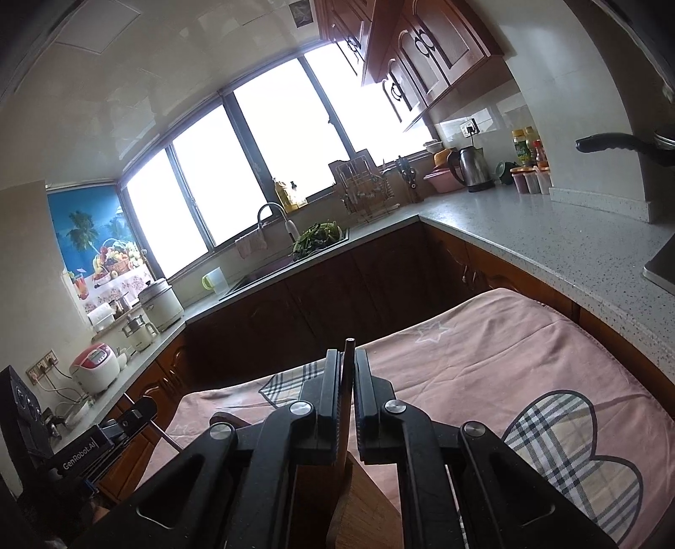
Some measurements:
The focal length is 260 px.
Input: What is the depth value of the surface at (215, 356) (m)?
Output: Close to 1.422 m.
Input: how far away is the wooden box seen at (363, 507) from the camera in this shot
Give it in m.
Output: I'd say 0.116 m.
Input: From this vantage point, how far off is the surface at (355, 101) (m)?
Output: Depth: 1.574 m.
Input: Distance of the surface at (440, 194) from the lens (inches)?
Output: 55.8 in, roughly.
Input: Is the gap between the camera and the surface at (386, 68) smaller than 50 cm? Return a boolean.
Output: false
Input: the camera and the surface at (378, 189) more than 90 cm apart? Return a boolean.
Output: true
